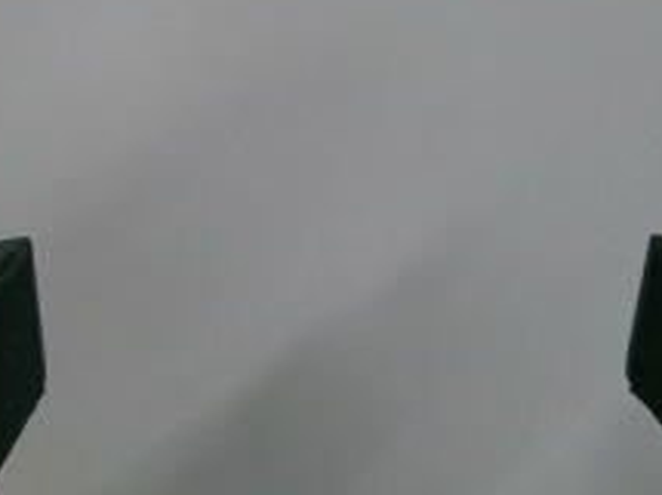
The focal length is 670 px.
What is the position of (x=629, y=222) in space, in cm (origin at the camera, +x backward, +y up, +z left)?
(-17.1, 0.6, -7.2)

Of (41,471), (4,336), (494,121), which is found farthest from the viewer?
(494,121)

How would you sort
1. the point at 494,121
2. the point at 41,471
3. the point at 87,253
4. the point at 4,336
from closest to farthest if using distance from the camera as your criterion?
the point at 4,336 < the point at 41,471 < the point at 87,253 < the point at 494,121

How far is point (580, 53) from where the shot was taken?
0.651 ft

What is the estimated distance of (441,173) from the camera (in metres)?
0.18

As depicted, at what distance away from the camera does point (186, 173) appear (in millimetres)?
177

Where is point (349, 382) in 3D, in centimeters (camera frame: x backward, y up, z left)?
(-14.9, -3.0, -0.4)

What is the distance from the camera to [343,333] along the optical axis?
0.15 meters

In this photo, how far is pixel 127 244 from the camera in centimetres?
16.5

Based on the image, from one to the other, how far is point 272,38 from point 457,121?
0.06 m

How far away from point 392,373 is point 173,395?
0.160ft

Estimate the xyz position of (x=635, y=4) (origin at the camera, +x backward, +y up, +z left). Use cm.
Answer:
(-20.9, 7.4, -9.1)

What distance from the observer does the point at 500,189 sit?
0.17 m

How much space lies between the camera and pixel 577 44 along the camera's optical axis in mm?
200

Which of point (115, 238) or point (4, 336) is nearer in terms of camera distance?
point (4, 336)

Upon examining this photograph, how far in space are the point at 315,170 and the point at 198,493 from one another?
0.279 ft

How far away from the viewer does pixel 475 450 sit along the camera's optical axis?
14.3cm

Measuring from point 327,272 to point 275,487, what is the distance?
0.168ft

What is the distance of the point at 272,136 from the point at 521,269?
0.240 ft

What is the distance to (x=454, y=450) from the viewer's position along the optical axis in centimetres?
14.3

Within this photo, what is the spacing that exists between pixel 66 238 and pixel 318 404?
0.253 feet

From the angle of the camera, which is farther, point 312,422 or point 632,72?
point 632,72

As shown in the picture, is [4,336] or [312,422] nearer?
[4,336]
